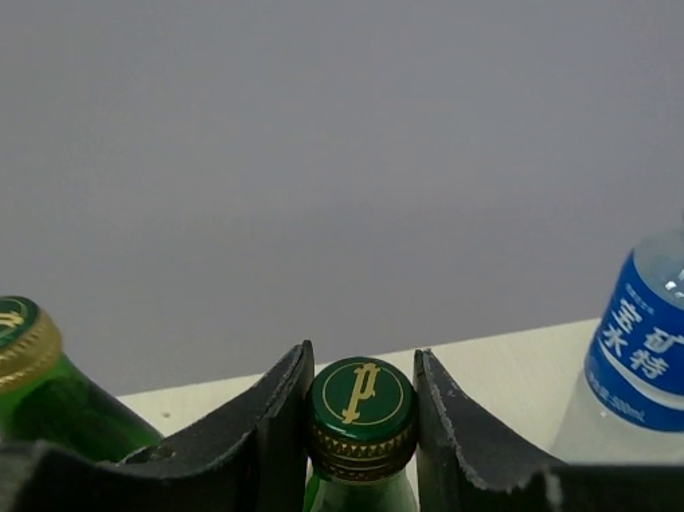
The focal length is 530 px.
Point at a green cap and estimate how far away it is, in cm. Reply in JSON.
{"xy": [8, 335], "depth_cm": 14.9}
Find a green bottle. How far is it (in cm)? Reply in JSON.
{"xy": [38, 398], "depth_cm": 16.2}
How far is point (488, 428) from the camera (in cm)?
9.0
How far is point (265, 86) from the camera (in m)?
0.287
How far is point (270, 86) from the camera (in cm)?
28.7
